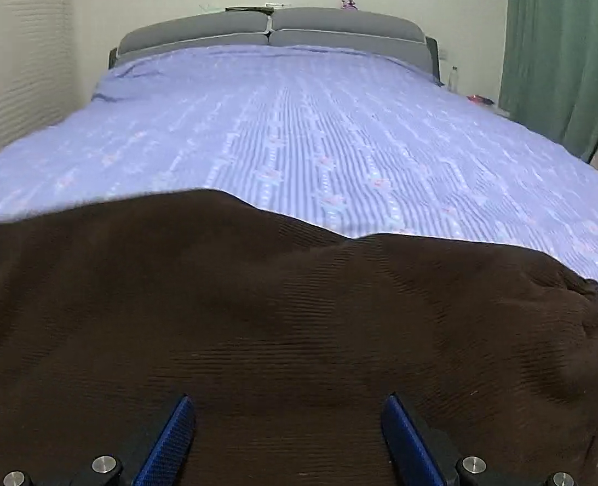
Q1. Depth to the bed seen at 311,137, please. I need it in cm. Digits only.
A1. 38.5

Q2. Depth to the spot at pixel 222,178, please. I need it in cm. Digits only.
A2. 28.3

Q3. Depth to the spot at pixel 425,257, please. I need it in cm. Digits only.
A3. 15.5

